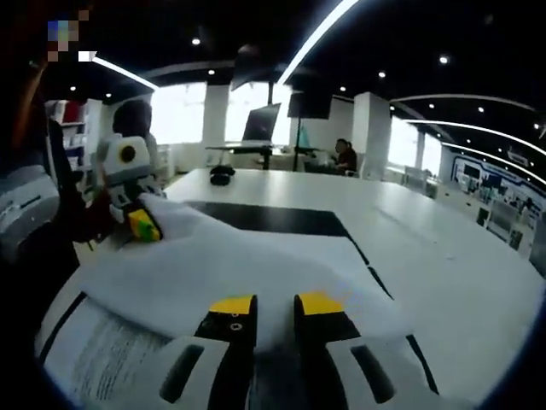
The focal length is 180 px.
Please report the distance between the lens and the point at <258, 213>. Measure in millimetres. 340
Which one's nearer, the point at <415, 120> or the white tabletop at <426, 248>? white tabletop at <426, 248>
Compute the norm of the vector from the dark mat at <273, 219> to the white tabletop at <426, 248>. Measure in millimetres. 299
